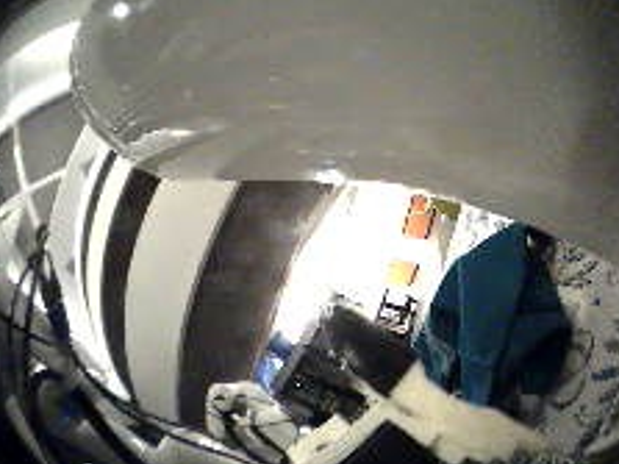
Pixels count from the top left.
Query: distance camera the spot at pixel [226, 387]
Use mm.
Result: Around 591mm
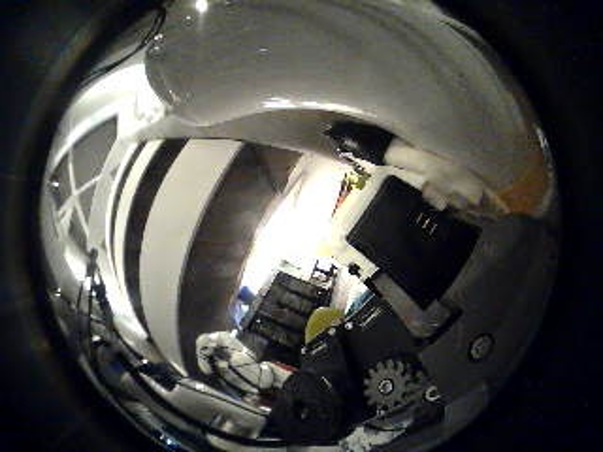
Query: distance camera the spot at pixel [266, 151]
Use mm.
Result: Around 2169mm
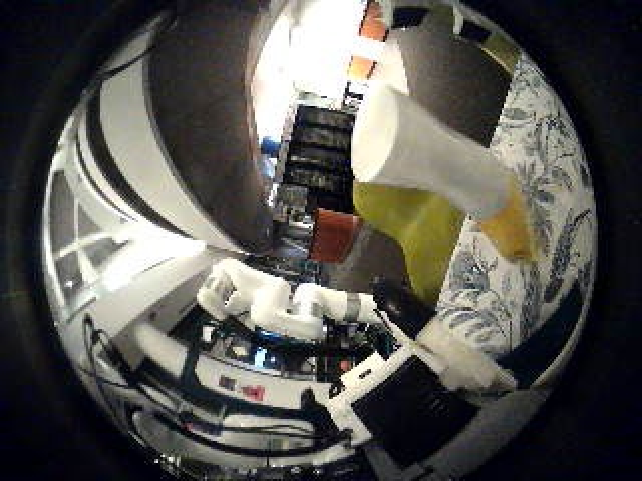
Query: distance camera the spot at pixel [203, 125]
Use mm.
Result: Around 1151mm
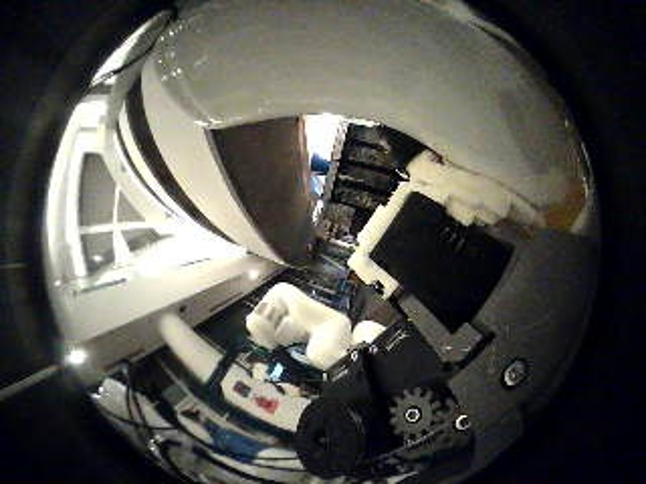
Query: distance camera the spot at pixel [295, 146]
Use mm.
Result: Around 2283mm
